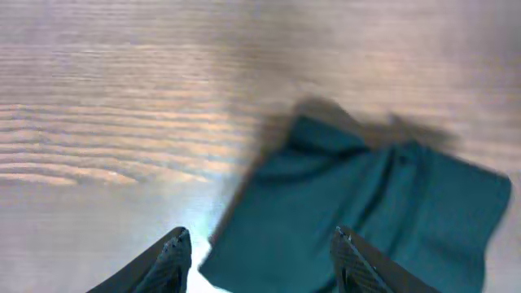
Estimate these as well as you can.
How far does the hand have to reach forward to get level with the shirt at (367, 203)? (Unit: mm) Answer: about 112 millimetres
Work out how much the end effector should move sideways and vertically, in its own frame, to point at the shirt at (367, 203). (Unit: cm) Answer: right by 9.1 centimetres; down by 7.1 centimetres
